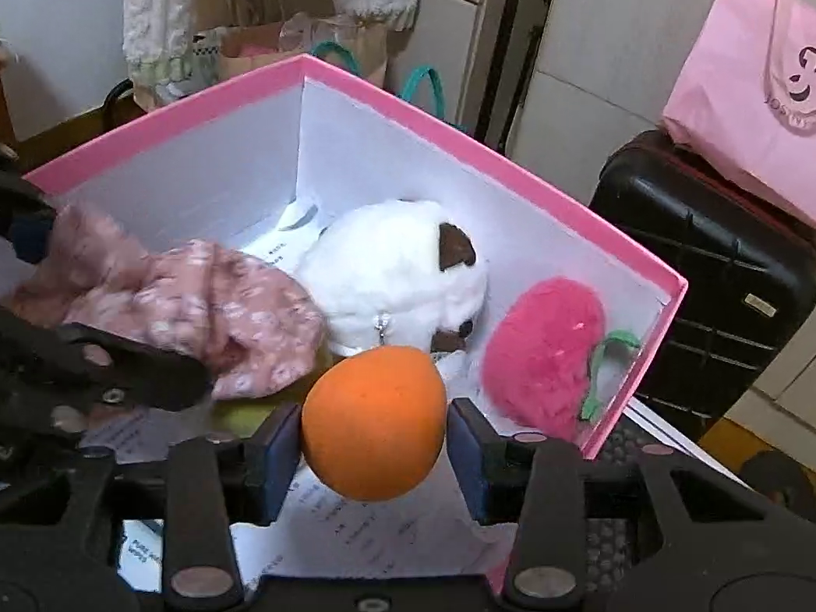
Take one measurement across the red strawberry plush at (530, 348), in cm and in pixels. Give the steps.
Physical span ≈ 4.0 cm
Endpoints: (489, 337), (589, 365)
Span in pixels = √((589 - 489)² + (365 - 337)²) = 104 px
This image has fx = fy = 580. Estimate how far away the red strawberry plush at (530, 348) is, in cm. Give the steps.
Distance = focal length × physical span / span in pixels = 580 × 4.0 / 104 = 22.3 cm
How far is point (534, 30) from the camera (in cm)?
92.6
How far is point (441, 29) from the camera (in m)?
1.093
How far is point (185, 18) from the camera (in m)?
0.815
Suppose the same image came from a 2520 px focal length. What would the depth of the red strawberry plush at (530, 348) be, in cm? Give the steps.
Distance = focal length × physical span / span in pixels = 2520 × 4.0 / 104 = 96.9 cm
